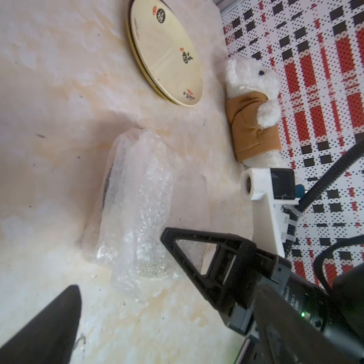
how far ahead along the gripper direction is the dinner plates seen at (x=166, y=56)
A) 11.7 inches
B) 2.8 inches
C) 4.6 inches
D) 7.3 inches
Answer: A)
